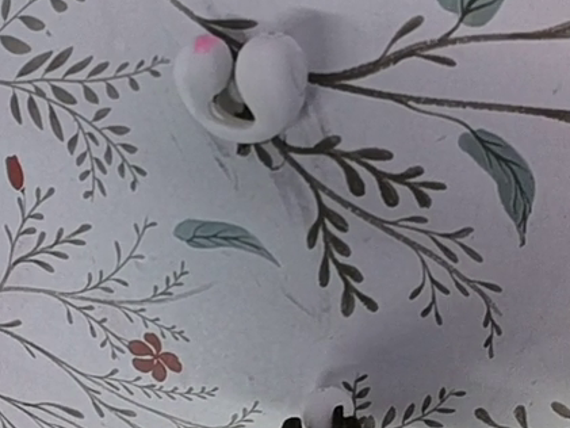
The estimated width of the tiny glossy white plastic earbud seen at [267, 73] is 2.6 cm.
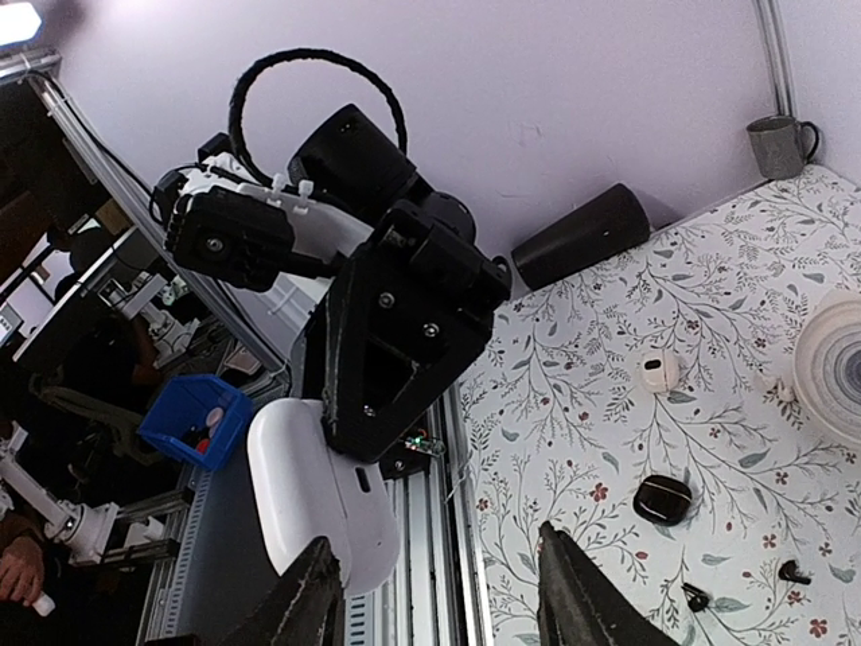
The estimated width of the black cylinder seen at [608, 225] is 8.5 cm.
